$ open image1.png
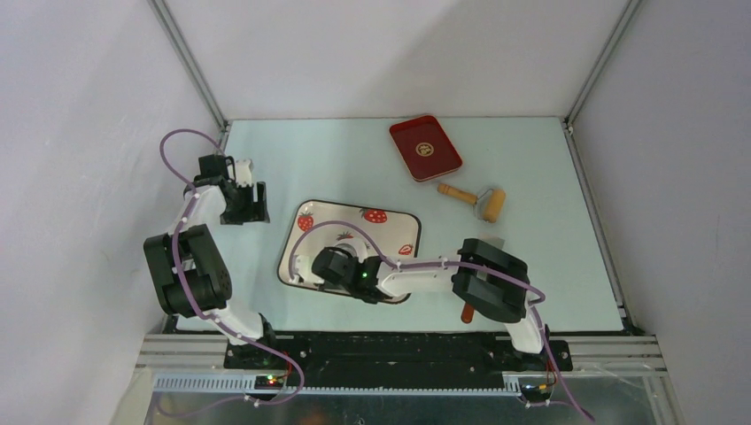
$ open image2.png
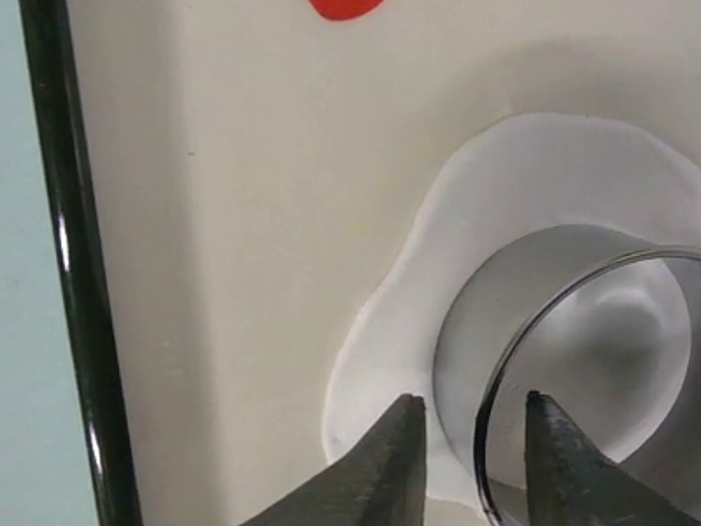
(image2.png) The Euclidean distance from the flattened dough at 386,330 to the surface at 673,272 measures 71 mm.
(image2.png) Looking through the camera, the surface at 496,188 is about 160 mm away.
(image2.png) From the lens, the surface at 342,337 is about 156 mm away.
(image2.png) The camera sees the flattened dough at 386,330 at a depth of 158 mm.
